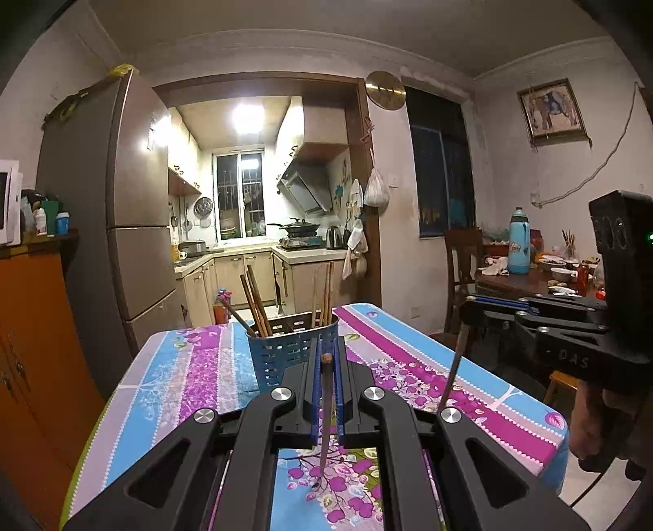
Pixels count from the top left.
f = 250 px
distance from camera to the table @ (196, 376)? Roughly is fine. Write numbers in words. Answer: forty-six centimetres
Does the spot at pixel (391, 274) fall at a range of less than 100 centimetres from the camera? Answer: no
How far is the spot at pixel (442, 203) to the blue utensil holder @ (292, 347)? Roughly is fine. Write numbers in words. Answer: one hundred ninety-eight centimetres
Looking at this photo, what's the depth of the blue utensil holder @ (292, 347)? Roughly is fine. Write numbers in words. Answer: thirty-six centimetres
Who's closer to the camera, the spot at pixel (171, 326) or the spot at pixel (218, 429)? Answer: the spot at pixel (218, 429)
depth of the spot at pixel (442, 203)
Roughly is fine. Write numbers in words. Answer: one hundred eighty-eight centimetres
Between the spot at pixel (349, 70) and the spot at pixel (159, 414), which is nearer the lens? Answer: the spot at pixel (159, 414)
